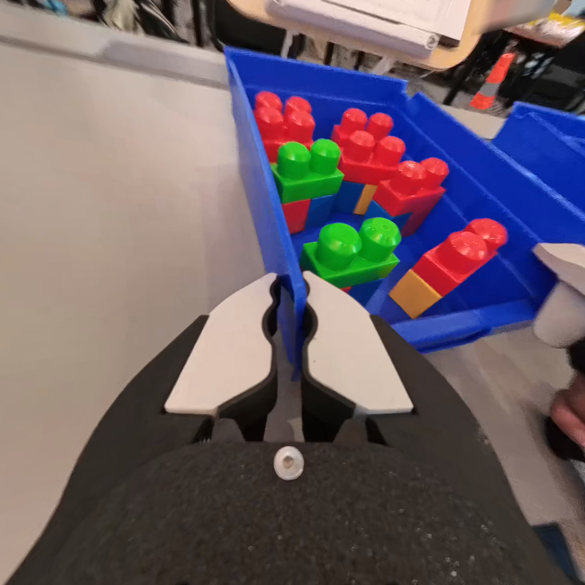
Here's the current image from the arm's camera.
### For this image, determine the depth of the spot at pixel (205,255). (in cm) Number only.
22.3

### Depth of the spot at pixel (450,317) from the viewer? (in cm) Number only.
15.4

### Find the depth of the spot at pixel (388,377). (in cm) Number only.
7.1

